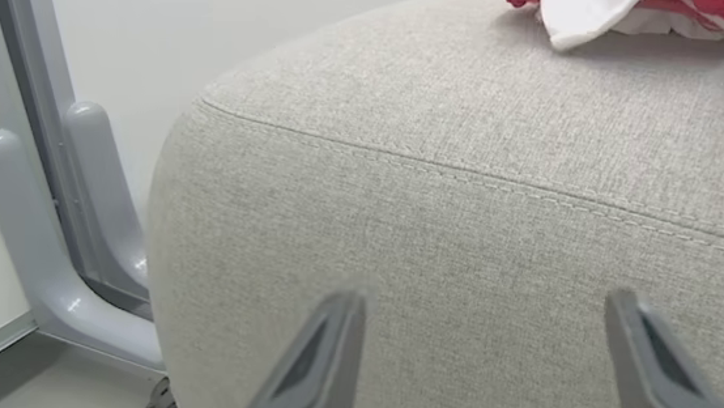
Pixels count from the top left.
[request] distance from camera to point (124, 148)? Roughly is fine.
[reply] around 702 millimeters
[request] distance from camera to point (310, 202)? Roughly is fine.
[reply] around 314 millimeters
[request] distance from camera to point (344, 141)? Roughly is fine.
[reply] around 313 millimeters
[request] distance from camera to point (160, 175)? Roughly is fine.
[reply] around 394 millimeters
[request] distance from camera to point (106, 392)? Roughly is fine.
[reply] around 659 millimeters
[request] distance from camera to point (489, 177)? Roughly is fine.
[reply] around 271 millimeters
